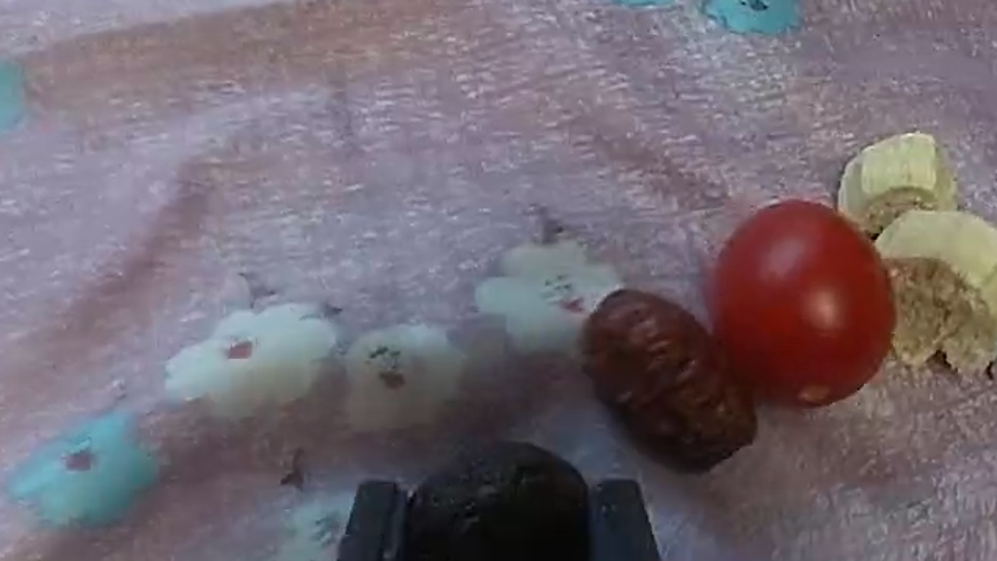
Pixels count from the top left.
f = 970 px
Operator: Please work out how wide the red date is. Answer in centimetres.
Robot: About 1.9 centimetres
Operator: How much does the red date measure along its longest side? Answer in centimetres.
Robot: About 3.0 centimetres
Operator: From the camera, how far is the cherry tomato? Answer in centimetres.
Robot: About 13.4 centimetres
